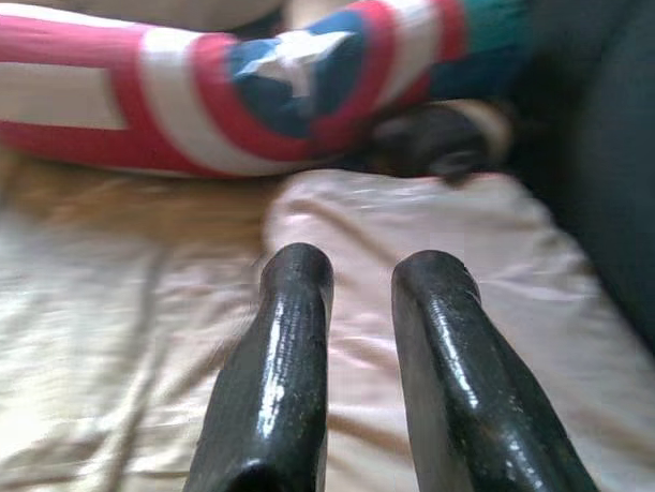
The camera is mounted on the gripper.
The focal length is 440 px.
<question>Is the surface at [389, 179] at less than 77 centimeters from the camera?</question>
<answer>Yes</answer>
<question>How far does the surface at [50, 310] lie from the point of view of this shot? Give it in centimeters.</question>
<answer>48.5</answer>
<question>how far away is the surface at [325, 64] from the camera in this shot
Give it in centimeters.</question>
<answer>60.4</answer>
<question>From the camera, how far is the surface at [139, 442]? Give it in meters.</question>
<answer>0.401</answer>
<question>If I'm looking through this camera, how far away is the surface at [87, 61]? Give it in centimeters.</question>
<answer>55.0</answer>
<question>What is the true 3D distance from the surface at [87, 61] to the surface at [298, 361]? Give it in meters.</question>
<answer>0.626</answer>
